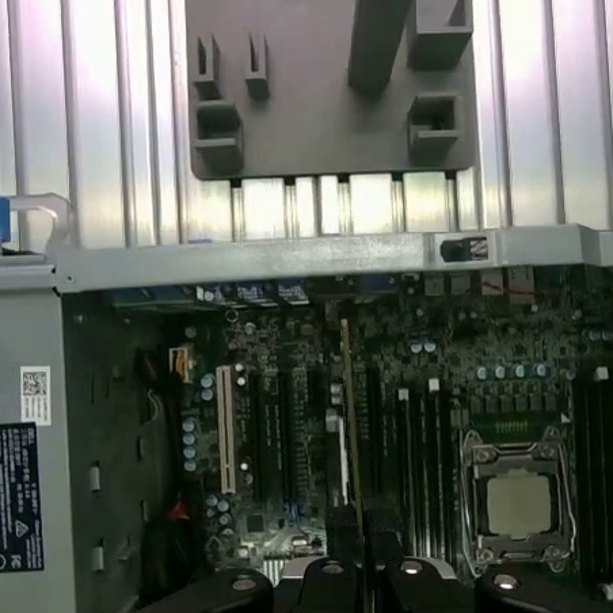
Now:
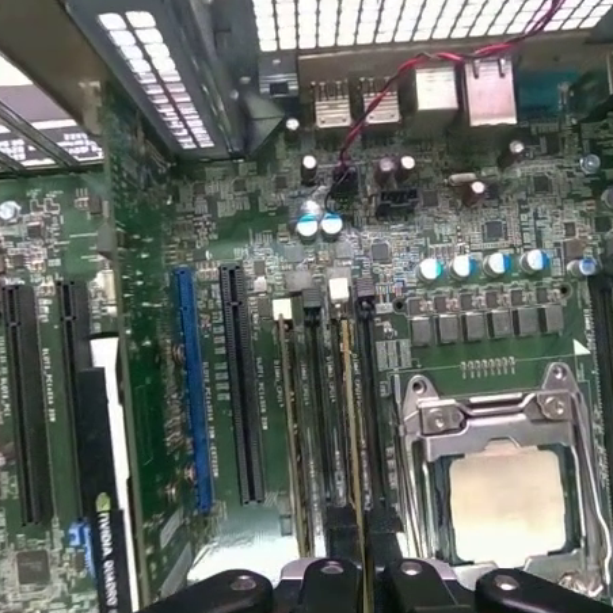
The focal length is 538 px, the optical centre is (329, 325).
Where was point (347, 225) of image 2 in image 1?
[437, 345]
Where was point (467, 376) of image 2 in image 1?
[499, 432]
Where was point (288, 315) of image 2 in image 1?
[406, 397]
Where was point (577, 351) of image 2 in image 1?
[563, 420]
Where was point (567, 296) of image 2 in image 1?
[559, 389]
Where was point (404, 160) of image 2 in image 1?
[471, 313]
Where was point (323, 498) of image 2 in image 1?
[417, 496]
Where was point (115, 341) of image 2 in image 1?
[341, 418]
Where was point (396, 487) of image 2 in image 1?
[457, 491]
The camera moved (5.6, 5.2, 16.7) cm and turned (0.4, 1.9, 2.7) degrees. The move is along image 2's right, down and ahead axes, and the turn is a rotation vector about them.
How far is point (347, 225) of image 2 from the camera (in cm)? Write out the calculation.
Match in image 1: (437, 345)
Lens distortion: small
Without the rotation = (437, 345) rotated by (-0.4, -1.9, -2.7) degrees = (419, 344)
Disparity in y = 344 − 225 = 119 px
Pixels from centre = 344 − 325 = 19 px
Depth = (focal length × move down − pixels from centre × move ahead) / disparity = (538 × 5.2 − 19 × 16.7) / 119 = (2797.6 − 317.3) / 119 = 2480.3 / 119 = 20.8 cm
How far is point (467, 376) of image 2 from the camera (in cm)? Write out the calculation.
Match in image 1: (499, 432)
Lens distortion: small
Without the rotation = (499, 432) rotated by (-0.4, -1.9, -2.7) degrees = (485, 427)
Disparity in y = 427 − 376 = 51 px
Pixels from centre = 427 − 325 = 102 px
Depth = (focal length × move down − pixels from centre × move ahead) / disparity = (538 × 5.2 − 102 × 16.7) / 51 = (2797.6 − 1703.4) / 51 = 1094.2 / 51 = 21.5 cm
